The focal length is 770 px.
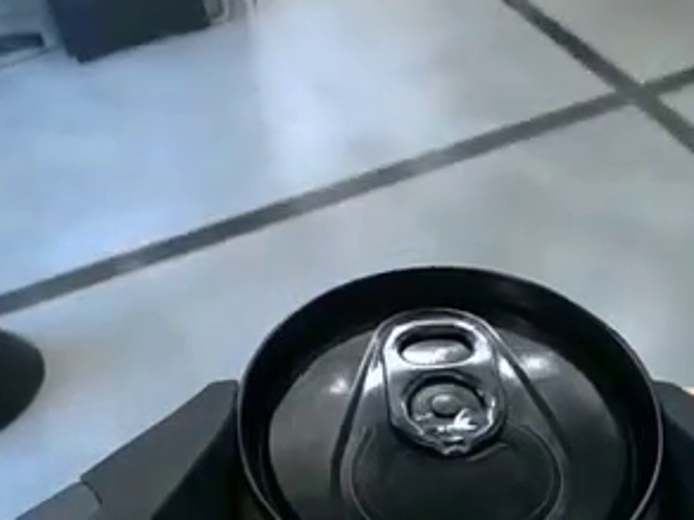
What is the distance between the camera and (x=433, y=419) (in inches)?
3.90

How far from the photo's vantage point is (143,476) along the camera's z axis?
0.076 metres

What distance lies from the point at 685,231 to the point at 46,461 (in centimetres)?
138.8

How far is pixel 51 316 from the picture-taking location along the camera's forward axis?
171.8cm

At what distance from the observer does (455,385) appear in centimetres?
10.3

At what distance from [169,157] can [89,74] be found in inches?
25.00

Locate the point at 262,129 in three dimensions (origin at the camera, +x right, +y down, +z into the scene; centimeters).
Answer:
(-23.4, -36.5, 219.3)

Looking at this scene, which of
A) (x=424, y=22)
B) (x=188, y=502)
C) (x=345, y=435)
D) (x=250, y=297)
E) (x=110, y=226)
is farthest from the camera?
(x=424, y=22)

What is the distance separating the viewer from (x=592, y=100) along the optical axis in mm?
2091

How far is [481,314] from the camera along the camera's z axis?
11.7 cm

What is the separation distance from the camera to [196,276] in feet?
5.748

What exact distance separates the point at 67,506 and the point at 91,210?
203.5 centimetres

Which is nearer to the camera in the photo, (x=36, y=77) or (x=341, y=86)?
(x=341, y=86)

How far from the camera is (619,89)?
2115 mm

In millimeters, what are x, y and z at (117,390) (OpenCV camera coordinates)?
(-449, 258, 1526)

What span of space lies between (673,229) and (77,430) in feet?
4.286

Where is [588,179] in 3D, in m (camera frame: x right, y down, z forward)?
(0.582, -0.194, 1.838)

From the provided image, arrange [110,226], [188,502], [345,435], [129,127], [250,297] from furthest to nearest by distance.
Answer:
[129,127]
[110,226]
[250,297]
[345,435]
[188,502]

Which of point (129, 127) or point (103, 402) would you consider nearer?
point (103, 402)

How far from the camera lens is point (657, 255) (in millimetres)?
1620

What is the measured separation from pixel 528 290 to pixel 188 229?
5.978ft

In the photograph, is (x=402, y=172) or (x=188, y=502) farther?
(x=402, y=172)

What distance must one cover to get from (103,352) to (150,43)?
142.4cm
